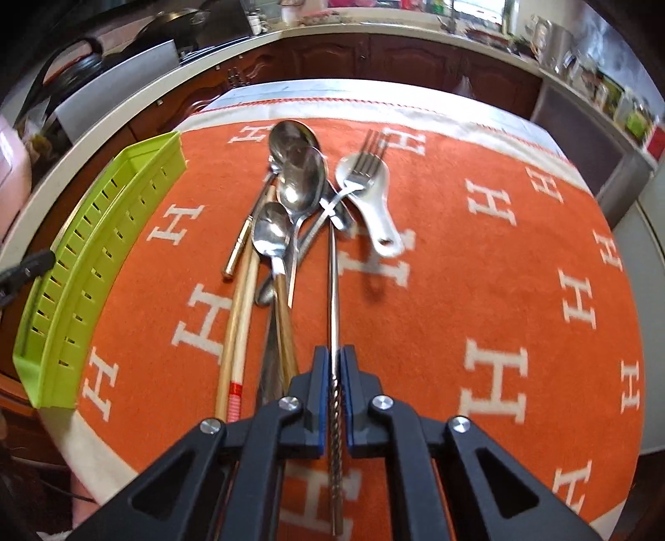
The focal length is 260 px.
Pixel (532, 356) is how far from the camera?
Options: 7.5 cm | 11.9 cm
Answer: 11.9 cm
Pixel (227, 354) is how far from the camera?
Options: 7.0 cm | 12.8 cm
Answer: 12.8 cm
Pixel (153, 334) is how far from the camera?
Options: 29.9 cm | 3.1 cm | 14.1 cm | 6.7 cm
Answer: 14.1 cm
Pixel (331, 340) is how far from the camera?
Options: 13.2 cm | 21.3 cm
Answer: 13.2 cm
Pixel (497, 121) is how far from the camera?
Options: 48.4 cm | 27.8 cm
Answer: 27.8 cm
Pixel (405, 189) is how far from the camera?
Options: 10.2 cm | 18.8 cm
Answer: 18.8 cm
